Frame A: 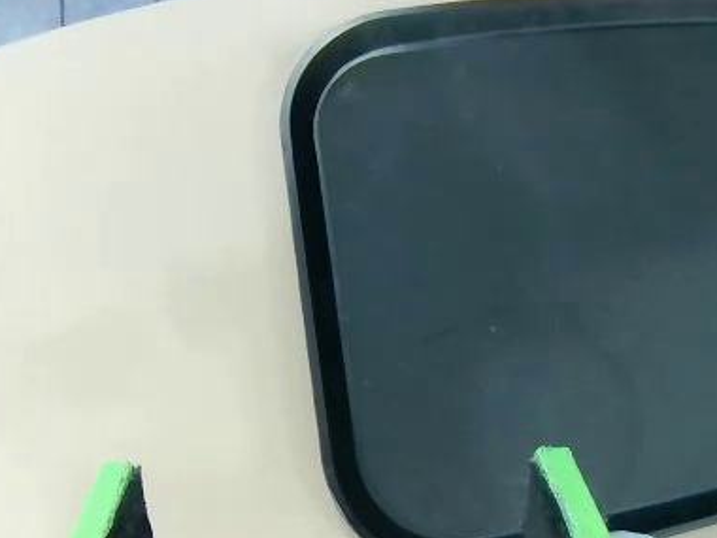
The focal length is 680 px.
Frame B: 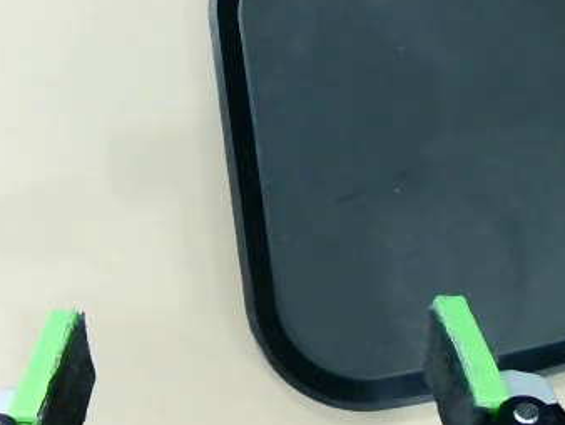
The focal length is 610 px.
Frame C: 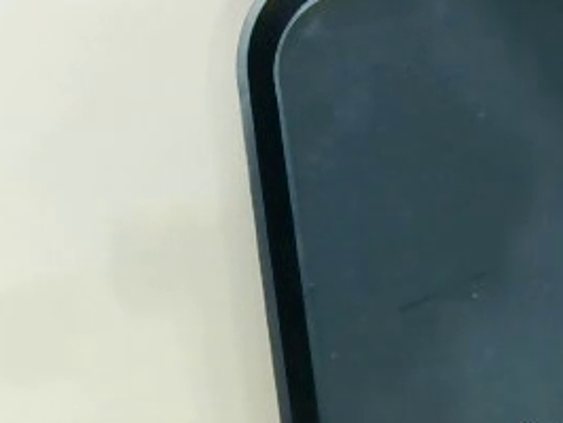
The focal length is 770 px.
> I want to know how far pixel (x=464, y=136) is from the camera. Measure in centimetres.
Around 31.2 cm.
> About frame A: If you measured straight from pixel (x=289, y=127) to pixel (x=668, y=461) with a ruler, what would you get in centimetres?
Around 23.5 cm.
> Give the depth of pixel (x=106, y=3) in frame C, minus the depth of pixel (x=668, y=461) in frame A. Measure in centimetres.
6.4 cm.
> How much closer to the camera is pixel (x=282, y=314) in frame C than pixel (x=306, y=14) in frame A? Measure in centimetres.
4.9 cm.
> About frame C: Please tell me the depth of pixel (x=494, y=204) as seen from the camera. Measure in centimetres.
Around 30.4 cm.
